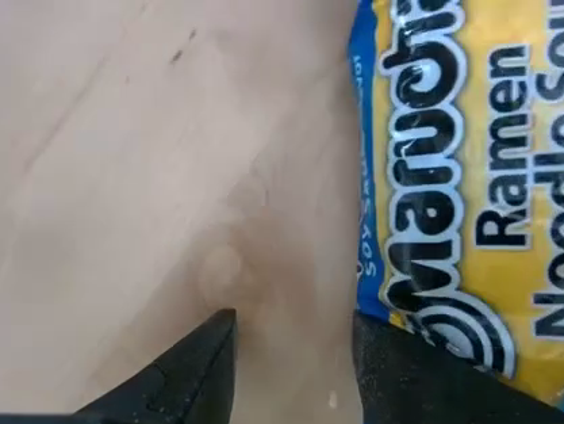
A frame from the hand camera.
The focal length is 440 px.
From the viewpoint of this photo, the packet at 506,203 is 8.3 cm away.
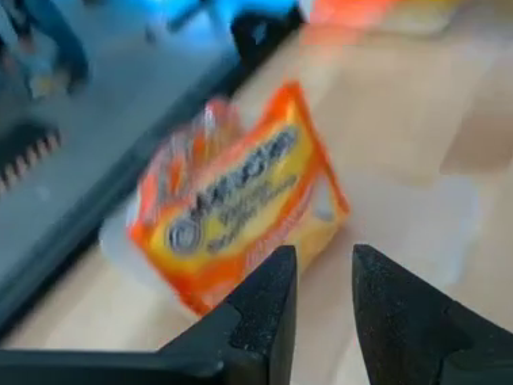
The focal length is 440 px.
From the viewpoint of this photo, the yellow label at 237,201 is 25.2 cm away.
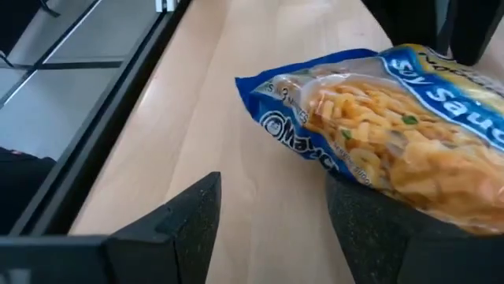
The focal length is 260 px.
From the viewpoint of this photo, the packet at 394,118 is 8.5 cm away.
